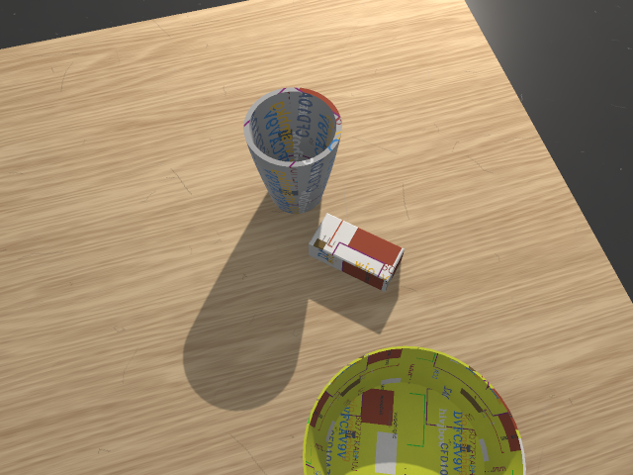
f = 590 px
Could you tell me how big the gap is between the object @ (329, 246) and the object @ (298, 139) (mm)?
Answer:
13 millimeters
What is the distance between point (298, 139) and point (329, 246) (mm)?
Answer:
77 millimeters
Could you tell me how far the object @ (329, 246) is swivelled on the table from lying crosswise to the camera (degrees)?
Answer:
28 degrees
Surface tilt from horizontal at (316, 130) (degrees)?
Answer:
82 degrees
